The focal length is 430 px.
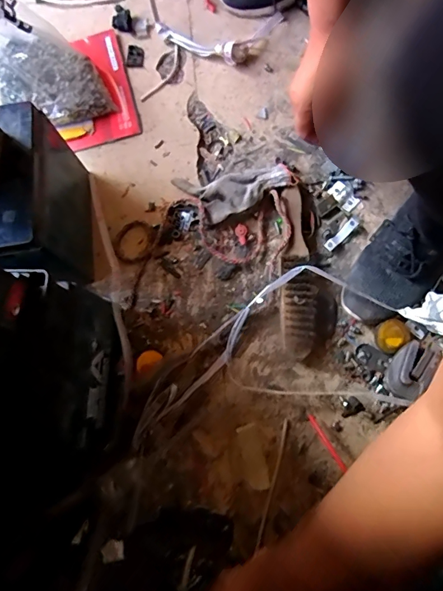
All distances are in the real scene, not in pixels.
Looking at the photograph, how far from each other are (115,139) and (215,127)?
0.158 meters

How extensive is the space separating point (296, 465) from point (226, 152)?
445mm

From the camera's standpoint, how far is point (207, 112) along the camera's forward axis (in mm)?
660

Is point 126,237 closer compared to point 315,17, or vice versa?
point 315,17

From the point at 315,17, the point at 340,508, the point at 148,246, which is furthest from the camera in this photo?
the point at 148,246

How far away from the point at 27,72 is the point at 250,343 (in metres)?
0.538

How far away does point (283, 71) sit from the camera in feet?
2.173

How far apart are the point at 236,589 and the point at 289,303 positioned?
291 mm

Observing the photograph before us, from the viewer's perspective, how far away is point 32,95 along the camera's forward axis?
2.186 feet

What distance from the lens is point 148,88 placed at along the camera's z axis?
676 millimetres

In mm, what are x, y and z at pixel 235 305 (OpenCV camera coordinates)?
(20, 13, 590)

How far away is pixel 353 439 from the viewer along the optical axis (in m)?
0.546

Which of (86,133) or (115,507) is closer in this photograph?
(115,507)

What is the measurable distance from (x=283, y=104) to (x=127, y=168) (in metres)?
0.264

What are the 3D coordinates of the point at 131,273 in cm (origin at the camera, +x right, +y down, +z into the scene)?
(-12.4, -3.2, 60.6)

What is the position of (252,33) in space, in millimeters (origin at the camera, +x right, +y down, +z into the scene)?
(51, -444, 684)

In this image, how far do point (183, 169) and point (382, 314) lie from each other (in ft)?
1.164

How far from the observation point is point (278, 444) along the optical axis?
1.793ft

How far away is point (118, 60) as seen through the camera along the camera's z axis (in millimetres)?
691

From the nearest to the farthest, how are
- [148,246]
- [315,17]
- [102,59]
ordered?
[315,17]
[148,246]
[102,59]

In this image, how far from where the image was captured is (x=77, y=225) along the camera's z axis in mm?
595

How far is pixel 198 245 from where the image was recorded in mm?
610
